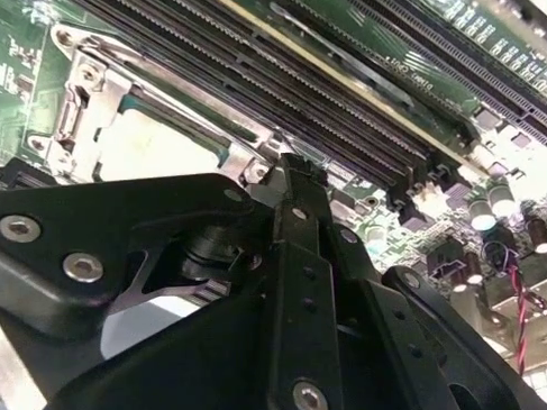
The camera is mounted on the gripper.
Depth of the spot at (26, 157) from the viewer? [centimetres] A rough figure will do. 19 cm
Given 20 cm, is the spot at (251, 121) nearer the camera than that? yes
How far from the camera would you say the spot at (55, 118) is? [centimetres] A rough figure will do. 17 cm
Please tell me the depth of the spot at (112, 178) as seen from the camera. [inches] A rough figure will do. 7 in
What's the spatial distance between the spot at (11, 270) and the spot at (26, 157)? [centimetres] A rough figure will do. 15 cm
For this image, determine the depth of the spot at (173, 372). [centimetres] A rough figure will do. 6 cm
